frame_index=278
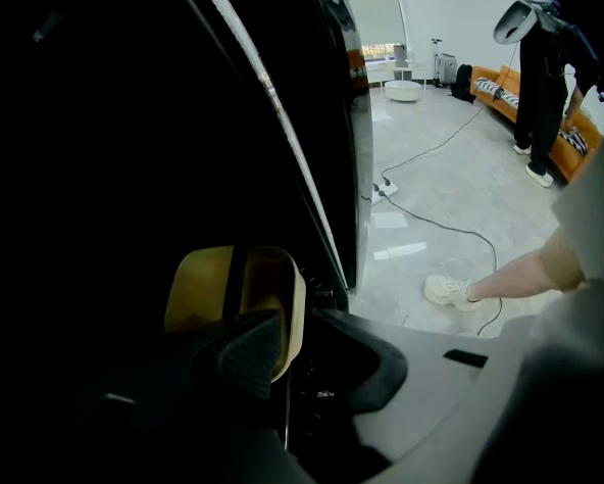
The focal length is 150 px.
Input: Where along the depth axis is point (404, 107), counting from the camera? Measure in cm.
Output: The depth is 161cm.
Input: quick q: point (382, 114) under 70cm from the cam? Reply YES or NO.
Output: NO
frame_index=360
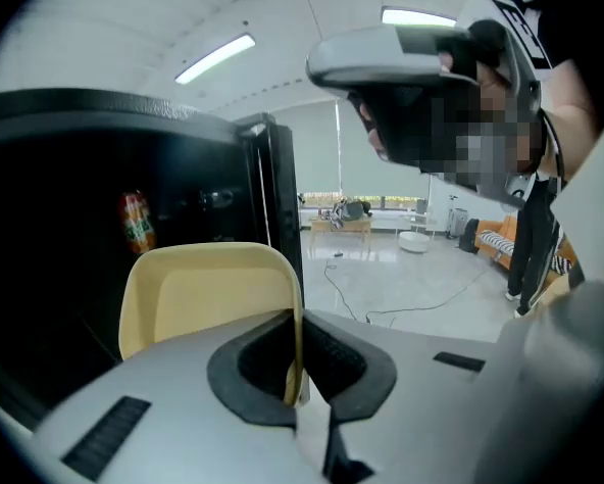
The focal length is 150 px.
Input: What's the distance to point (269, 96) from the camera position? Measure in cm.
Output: About 262cm.
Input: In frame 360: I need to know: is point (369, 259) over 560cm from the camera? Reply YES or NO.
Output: NO
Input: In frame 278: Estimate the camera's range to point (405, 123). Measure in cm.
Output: 140cm from the camera.
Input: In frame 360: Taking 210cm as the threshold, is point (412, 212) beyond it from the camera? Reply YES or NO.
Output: YES
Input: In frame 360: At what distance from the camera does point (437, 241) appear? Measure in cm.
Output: It's 314cm away.
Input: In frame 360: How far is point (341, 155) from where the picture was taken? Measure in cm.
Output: Somewhere near 335cm.
